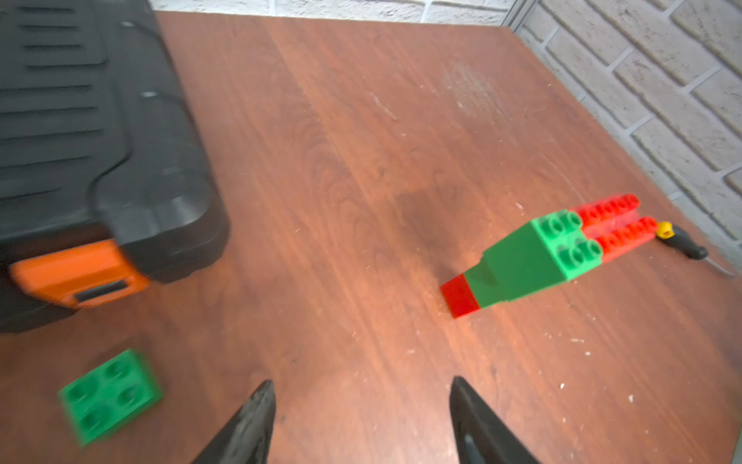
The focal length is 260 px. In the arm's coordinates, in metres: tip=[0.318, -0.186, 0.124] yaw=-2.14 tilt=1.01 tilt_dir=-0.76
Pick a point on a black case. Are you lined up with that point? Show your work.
Black case: pixel (106, 171)
Spot straight below the gripper: (322, 391)
Gap right in the image ~ -0.133 m
Gap up in the image ~ 0.095 m
Image right, in the arm's axes = (cos(yaw), sin(yaw)) = (cos(-2.14), sin(-2.14)) = (-0.539, -0.842)
Image up, in the arm's axes = (-sin(yaw), cos(yaw)) = (0.842, -0.539)
Move = gap right * image right + gap up * image up = -0.133 * (-0.539, -0.842) + 0.095 * (0.842, -0.539) = (0.152, 0.061) m
Target = tip + move = (0.318, -0.186) + (0.152, 0.061) = (0.470, -0.125) m
Distance to move = sqrt(0.152**2 + 0.061**2) = 0.164 m
Lined up (within 0.02 m)? 0.164 >= 0.02, so no
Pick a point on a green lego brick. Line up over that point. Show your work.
Green lego brick: pixel (117, 390)
Spot straight below the gripper: (322, 391)
Gap right in the image ~ -0.118 m
Gap up in the image ~ 0.001 m
Image right, in the arm's axes = (cos(yaw), sin(yaw)) = (cos(-2.14), sin(-2.14)) = (-0.539, -0.842)
Image up, in the arm's axes = (-sin(yaw), cos(yaw)) = (0.842, -0.539)
Move = gap right * image right + gap up * image up = -0.118 * (-0.539, -0.842) + 0.001 * (0.842, -0.539) = (0.064, 0.099) m
Target = tip + move = (0.318, -0.186) + (0.064, 0.099) = (0.382, -0.087) m
Distance to move = sqrt(0.064**2 + 0.099**2) = 0.118 m
Already lined up (within 0.02 m)? 0.118 >= 0.02, so no
